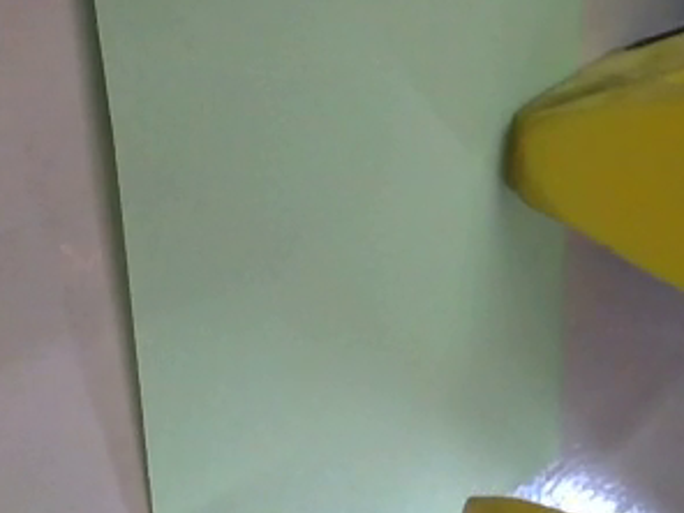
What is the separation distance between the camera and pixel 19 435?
0.104 meters

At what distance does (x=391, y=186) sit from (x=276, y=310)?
1.09 inches

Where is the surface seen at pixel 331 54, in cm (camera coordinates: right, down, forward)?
(-0.2, -2.7, 12.3)

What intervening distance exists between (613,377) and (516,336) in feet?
0.170

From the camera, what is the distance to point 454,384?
172mm

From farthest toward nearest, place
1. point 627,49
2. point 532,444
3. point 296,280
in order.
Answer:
point 532,444 > point 627,49 > point 296,280

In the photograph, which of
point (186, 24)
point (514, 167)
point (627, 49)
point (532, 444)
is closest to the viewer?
point (186, 24)

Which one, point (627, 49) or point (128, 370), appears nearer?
point (128, 370)

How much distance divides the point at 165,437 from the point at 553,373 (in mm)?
105

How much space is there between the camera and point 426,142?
14.5cm

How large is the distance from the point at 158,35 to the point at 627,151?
0.077 metres

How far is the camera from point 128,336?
0.366 ft

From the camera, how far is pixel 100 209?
10.3 cm

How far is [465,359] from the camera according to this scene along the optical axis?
17.3cm

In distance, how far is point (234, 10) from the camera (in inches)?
4.28

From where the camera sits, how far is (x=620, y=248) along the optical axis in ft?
0.488

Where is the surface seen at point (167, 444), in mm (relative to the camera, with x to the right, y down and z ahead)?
(-24, 25, 123)

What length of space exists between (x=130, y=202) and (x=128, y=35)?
20 millimetres

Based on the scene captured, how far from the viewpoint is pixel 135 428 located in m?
0.117

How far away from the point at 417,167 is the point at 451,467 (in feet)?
0.217

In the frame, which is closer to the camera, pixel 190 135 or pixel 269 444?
pixel 190 135

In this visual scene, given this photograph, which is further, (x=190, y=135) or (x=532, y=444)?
(x=532, y=444)

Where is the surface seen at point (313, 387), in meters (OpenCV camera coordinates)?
(-0.005, 0.020, 0.142)
